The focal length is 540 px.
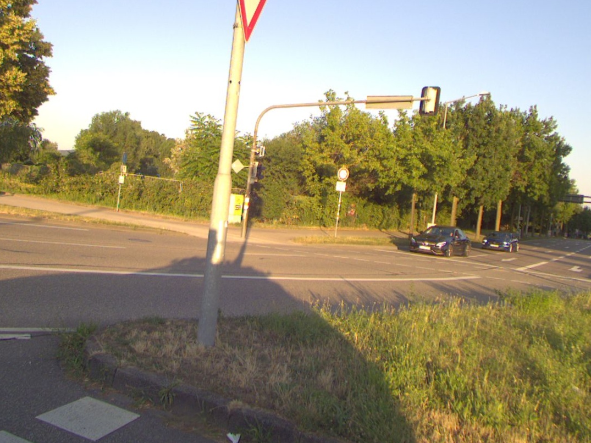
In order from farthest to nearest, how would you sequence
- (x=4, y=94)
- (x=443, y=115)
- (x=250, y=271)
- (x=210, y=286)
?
(x=443, y=115) → (x=4, y=94) → (x=250, y=271) → (x=210, y=286)

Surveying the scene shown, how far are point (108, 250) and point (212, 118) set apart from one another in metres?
20.8

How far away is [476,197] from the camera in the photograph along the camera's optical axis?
49.5 metres

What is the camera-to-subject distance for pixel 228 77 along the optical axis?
4.63 m

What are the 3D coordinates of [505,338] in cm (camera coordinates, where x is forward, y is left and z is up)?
(691, -250, -134)

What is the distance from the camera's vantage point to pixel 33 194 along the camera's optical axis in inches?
1106

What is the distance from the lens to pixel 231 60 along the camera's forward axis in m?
4.67

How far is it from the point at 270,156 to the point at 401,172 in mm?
8195

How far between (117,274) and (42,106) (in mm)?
17723

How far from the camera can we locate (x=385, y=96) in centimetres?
1983

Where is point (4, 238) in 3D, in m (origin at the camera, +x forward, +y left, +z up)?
(12.07, 6.81, -0.40)

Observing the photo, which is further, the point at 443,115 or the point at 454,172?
the point at 443,115

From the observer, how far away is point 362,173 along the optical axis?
37183 mm

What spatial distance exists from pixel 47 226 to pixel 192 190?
541 inches

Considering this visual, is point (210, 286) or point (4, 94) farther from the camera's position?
point (4, 94)

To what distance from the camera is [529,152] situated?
183 feet

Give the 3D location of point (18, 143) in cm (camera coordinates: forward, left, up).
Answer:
(4579, 2464, 669)

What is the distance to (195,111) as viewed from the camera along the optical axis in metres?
32.0

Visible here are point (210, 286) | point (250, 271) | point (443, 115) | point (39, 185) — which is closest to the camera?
point (210, 286)

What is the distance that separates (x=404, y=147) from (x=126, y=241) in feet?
74.3

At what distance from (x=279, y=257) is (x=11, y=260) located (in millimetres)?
8621

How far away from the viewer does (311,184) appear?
1371 inches

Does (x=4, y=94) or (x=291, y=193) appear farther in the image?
(x=291, y=193)
